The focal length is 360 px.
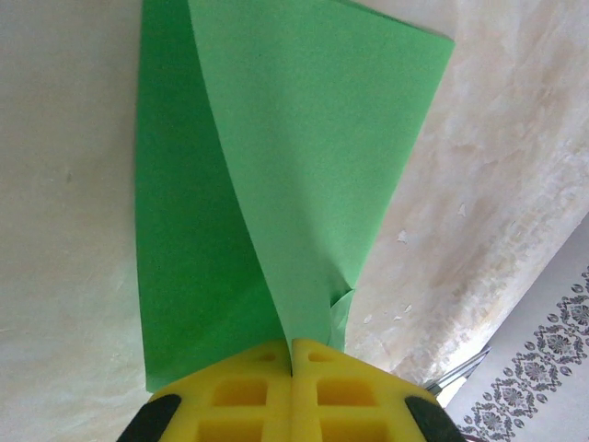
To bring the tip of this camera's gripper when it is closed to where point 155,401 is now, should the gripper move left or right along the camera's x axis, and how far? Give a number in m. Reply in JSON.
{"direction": "left", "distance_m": 0.024}

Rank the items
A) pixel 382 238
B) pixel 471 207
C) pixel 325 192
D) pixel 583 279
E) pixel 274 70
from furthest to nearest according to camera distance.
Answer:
1. pixel 583 279
2. pixel 471 207
3. pixel 382 238
4. pixel 325 192
5. pixel 274 70

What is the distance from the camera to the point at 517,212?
0.883ft

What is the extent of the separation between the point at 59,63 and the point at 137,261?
1.74 inches

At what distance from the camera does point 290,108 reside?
0.288 feet

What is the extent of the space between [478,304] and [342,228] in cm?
30.1

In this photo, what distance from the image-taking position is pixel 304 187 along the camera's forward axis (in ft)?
0.347

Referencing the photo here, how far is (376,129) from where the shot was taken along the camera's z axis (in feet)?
0.368

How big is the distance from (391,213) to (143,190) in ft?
0.340

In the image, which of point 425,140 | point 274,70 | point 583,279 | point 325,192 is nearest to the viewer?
point 274,70

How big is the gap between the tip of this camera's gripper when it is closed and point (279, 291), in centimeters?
3.3

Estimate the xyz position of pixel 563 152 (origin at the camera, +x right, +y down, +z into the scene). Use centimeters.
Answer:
(20.0, -5.2, 26.0)

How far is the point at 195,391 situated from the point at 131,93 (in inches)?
2.17

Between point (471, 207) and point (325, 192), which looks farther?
point (471, 207)

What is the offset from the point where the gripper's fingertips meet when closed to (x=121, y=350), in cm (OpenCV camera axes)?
(-4.6, 0.0, 0.3)

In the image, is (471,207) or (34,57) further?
(471,207)

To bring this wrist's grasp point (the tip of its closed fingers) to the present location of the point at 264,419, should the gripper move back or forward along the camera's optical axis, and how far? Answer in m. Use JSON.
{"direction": "back", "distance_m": 0.036}

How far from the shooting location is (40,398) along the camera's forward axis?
89mm

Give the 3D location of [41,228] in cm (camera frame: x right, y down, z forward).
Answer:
(-4.7, 0.1, 6.8)

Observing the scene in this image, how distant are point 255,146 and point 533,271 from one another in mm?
515

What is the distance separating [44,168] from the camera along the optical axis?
6.3 centimetres

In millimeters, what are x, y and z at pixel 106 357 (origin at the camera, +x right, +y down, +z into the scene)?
(-48, 35, 95)

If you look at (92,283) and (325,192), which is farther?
(325,192)

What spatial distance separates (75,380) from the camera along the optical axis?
0.303 feet

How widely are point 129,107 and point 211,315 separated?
0.067 meters

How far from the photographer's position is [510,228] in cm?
28.3

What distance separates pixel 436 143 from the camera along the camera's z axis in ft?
0.464
